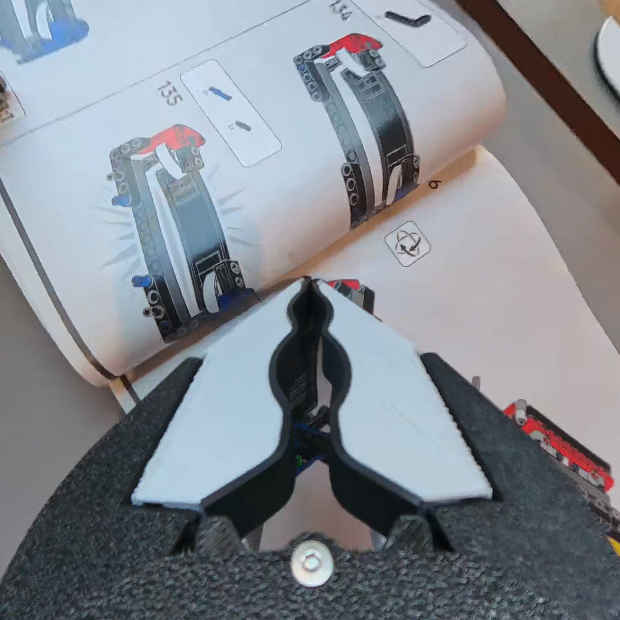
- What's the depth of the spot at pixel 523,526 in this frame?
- 5.8 cm
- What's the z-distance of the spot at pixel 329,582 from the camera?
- 4.9 cm
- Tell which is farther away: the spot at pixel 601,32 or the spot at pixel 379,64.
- the spot at pixel 601,32
